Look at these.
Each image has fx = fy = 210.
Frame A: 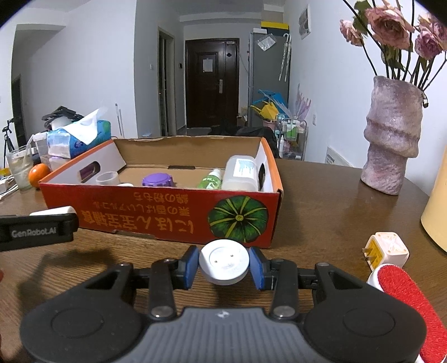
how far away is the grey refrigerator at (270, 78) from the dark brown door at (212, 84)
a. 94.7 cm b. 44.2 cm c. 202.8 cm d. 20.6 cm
c.
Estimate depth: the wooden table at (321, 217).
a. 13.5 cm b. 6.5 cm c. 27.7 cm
c.
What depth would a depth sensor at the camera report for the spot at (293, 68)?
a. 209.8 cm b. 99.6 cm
a.
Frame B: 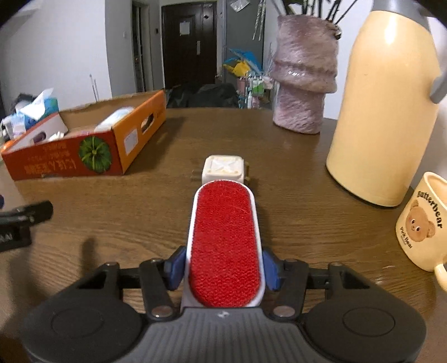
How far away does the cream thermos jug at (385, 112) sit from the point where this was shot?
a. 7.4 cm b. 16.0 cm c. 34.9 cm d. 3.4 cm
b.
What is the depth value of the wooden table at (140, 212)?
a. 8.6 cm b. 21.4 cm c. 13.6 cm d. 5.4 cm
b.
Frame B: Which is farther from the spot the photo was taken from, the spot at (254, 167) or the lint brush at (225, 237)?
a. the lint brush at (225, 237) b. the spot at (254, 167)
b.
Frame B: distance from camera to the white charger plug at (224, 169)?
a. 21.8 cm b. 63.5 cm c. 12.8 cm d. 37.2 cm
a.
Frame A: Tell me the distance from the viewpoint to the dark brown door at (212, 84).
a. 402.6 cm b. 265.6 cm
a.
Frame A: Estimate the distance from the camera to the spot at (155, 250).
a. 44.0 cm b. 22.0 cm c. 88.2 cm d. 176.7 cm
b.
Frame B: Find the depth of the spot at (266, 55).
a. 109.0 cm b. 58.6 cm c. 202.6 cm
c.
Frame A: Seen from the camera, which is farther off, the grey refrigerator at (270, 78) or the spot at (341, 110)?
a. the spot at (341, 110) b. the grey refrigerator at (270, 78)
b.
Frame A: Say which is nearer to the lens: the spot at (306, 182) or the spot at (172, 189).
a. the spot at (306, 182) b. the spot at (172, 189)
b.
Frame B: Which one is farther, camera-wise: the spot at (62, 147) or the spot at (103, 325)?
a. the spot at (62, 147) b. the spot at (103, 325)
a.
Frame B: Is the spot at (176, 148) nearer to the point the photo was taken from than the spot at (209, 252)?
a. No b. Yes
a.
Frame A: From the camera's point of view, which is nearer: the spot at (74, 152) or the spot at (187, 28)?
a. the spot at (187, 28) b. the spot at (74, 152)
b.
